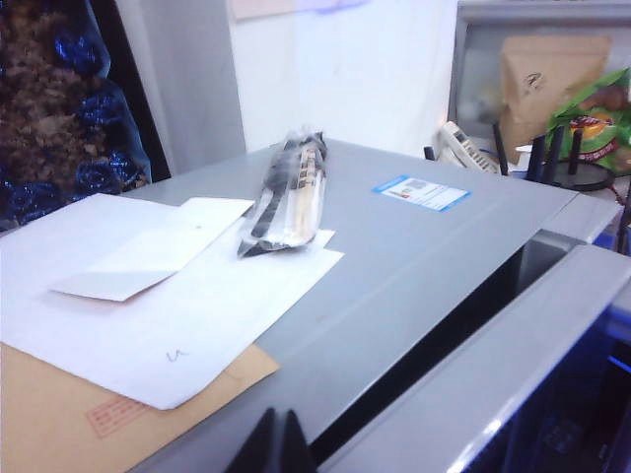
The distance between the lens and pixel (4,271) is 26 cm.
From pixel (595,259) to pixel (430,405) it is 13 cm.
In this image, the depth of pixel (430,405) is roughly 15 cm.
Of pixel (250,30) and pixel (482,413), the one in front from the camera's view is pixel (482,413).
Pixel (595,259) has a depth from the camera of 22 cm.
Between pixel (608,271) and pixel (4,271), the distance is 32 cm.
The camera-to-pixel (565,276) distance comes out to 21 cm.
